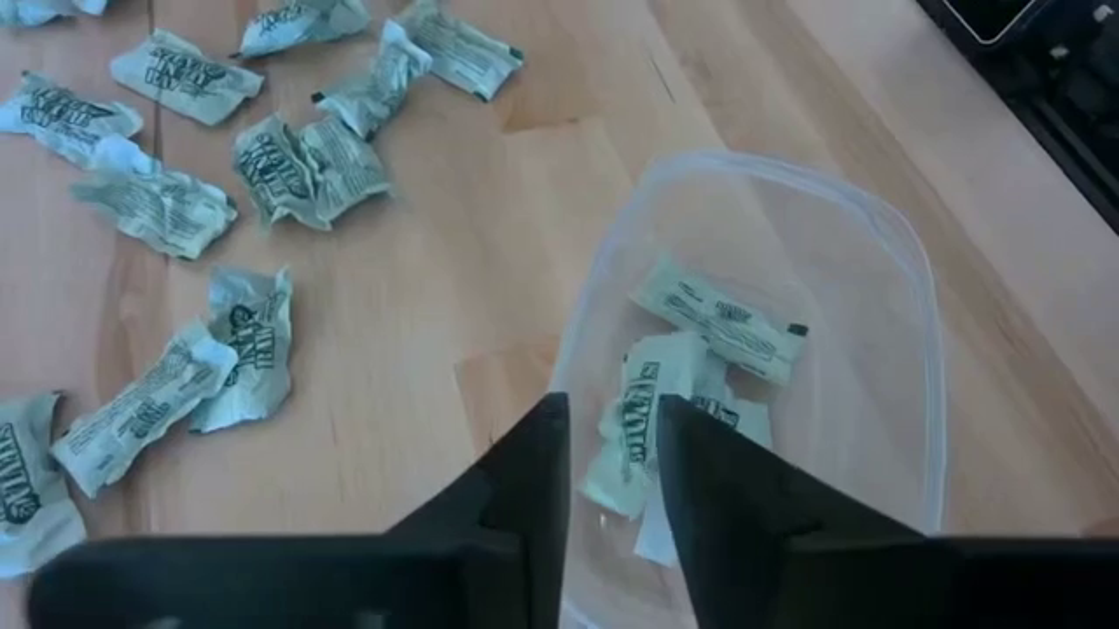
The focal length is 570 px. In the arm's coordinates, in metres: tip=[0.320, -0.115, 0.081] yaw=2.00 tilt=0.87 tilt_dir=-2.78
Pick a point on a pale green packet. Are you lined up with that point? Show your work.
Pale green packet: at (362, 98)
Going straight down, the gripper lands at: (584, 495)
Offset right in the image: about -0.088 m
Offset up in the image: about 0.152 m
Image right, in the arm's axes = (cos(yaw), sin(yaw)) = (cos(2.00), sin(2.00)) = (-0.416, 0.909)
Image up, in the arm's axes = (-sin(yaw), cos(yaw)) = (-0.909, -0.416)
Move = offset right * image right + offset up * image up = -0.088 * (-0.416, 0.909) + 0.152 * (-0.909, -0.416) = (-0.102, -0.143) m
New position = tip + move = (0.320, -0.115) + (-0.102, -0.143) = (0.218, -0.258) m
Length of the move = sqrt((-0.102)^2 + (-0.143)^2) = 0.176 m
Lined up (within 0.02 m)? 0.176 >= 0.02, so no
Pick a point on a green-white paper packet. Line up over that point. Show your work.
Green-white paper packet: at (107, 437)
Going straight down, the gripper lands at: (584, 495)
Offset right in the image: about -0.141 m
Offset up in the image: about 0.015 m
Image right, in the arm's axes = (cos(yaw), sin(yaw)) = (cos(2.00), sin(2.00)) = (-0.416, 0.909)
Image up, in the arm's axes = (-sin(yaw), cos(yaw)) = (-0.909, -0.416)
Move = offset right * image right + offset up * image up = -0.141 * (-0.416, 0.909) + 0.015 * (-0.909, -0.416) = (0.045, -0.134) m
New position = tip + move = (0.320, -0.115) + (0.045, -0.134) = (0.365, -0.249) m
Length of the move = sqrt(0.045^2 + (-0.134)^2) = 0.141 m
Lined up before moving (within 0.02 m)? 0.141 >= 0.02, so no
